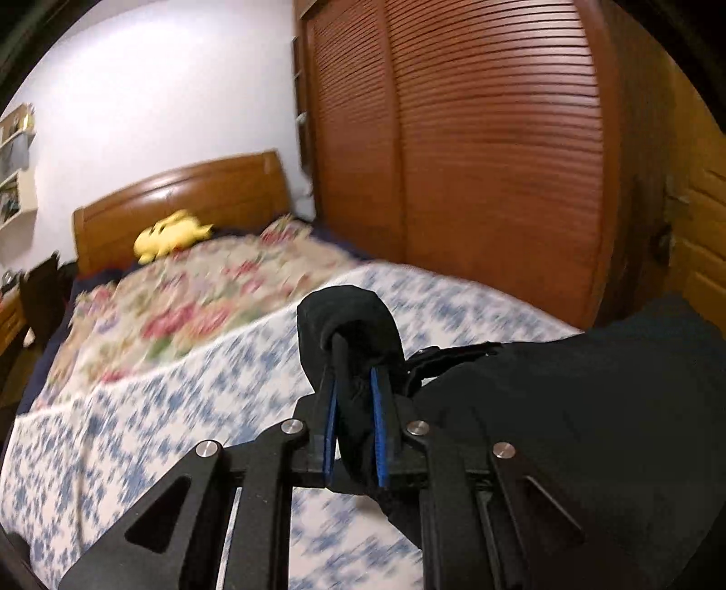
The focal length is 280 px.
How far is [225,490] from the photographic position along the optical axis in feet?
0.197

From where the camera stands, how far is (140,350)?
604mm

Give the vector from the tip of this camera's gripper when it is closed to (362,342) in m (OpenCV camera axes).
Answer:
(0.003, -0.018, -0.006)

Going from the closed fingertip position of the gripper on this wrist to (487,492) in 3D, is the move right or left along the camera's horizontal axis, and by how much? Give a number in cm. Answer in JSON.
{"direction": "right", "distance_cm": 3.5}

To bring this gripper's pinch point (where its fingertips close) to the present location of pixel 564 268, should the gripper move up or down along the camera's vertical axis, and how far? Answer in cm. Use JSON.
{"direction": "up", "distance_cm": 11.9}

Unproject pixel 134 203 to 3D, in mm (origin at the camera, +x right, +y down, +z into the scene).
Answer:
(-1281, -595, 1164)

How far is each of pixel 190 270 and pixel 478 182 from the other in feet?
3.810

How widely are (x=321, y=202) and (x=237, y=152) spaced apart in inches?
26.89

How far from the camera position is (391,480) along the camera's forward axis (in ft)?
0.211

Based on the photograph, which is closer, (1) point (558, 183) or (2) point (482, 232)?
(1) point (558, 183)

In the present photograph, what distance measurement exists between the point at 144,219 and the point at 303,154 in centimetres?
107.8

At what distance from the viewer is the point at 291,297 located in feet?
2.503

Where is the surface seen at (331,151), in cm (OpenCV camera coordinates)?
(-12.1, -74.6, 121.2)

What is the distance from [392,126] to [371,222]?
41.1cm

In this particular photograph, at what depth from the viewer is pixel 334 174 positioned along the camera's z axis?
4.131 ft

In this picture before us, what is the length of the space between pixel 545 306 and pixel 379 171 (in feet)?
2.404

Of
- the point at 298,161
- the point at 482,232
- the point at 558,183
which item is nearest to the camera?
the point at 558,183

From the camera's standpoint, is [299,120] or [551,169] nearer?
[551,169]

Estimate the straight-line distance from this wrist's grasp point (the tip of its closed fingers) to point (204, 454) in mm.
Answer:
80

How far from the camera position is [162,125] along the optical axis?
3.697 feet

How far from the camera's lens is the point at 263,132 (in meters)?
1.487

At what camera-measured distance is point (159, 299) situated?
0.892 m

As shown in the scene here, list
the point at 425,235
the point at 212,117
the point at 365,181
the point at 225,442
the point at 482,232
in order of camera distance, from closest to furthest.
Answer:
1. the point at 225,442
2. the point at 482,232
3. the point at 425,235
4. the point at 365,181
5. the point at 212,117

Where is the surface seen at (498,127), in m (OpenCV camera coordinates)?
(0.338, -0.424, 0.503)

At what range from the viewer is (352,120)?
38.61 inches

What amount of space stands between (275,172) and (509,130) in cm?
147.3
